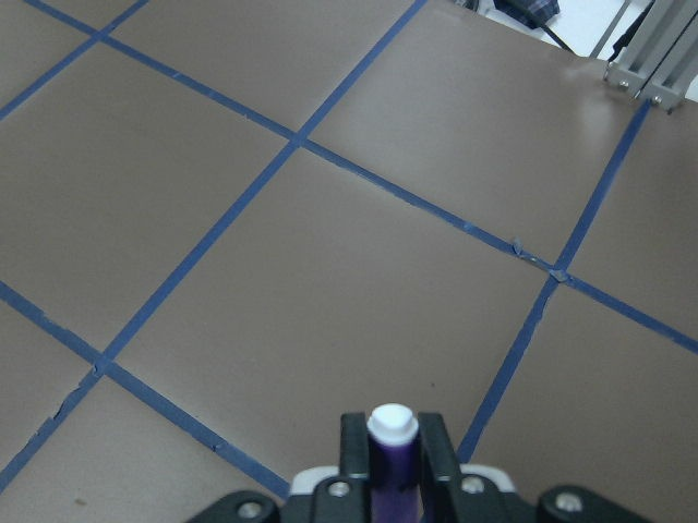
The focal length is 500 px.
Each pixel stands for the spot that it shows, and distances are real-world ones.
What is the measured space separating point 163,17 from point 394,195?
11.93 inches

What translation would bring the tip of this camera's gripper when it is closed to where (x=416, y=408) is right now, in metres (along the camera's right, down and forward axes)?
(0.030, 0.040, 0.175)

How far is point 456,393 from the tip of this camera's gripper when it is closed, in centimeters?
19.1

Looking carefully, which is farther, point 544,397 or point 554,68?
point 554,68

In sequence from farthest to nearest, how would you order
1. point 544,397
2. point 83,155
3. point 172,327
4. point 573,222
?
1. point 83,155
2. point 573,222
3. point 172,327
4. point 544,397

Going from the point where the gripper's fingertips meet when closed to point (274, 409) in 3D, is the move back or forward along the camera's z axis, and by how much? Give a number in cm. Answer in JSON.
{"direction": "forward", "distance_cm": 17.5}

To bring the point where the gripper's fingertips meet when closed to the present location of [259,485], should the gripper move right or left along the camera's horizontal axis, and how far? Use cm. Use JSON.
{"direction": "left", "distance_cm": 7.1}

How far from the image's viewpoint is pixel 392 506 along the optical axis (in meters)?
0.146

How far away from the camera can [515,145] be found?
0.427m

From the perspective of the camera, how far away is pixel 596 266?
38.0 cm

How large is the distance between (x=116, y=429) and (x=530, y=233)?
0.328 m

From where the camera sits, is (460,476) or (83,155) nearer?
(460,476)

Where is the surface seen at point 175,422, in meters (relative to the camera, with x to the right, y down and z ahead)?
(-0.118, 0.107, 0.333)

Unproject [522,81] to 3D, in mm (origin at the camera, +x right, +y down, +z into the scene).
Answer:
(154, -163, 459)

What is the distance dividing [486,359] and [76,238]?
12.70 inches

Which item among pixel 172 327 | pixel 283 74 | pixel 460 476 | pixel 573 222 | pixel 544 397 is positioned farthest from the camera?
pixel 283 74

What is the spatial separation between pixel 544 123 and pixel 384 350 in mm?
247

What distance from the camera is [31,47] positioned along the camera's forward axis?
1.581ft

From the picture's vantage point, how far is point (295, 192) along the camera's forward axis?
1.344 ft

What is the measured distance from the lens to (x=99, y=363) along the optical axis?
350 mm

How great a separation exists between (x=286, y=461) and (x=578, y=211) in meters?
0.288

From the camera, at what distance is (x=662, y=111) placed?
1.461 feet

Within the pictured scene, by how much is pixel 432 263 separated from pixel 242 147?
18.9 cm

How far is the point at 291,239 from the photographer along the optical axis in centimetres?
39.1

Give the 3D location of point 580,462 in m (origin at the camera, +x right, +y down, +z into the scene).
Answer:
(0.145, 0.129, 0.321)

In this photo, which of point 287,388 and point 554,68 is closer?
point 287,388

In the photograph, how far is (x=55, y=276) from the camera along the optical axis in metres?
0.378
